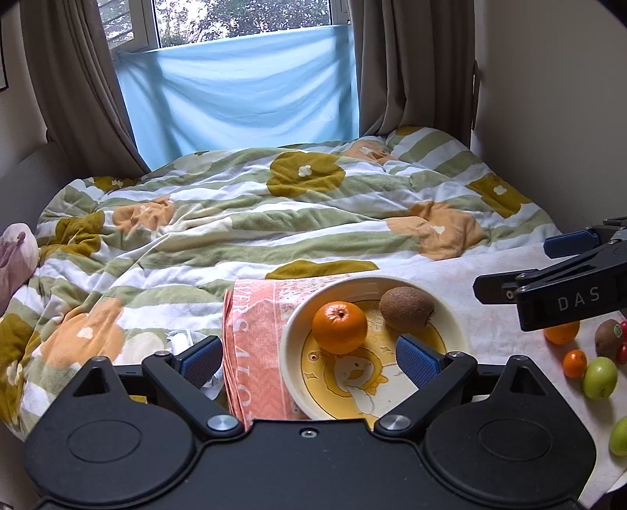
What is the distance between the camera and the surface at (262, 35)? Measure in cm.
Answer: 101.7
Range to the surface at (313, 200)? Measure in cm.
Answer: 85.8
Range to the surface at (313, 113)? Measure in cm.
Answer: 132.4
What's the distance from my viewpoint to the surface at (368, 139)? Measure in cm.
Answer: 119.1
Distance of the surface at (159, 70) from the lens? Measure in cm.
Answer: 102.4
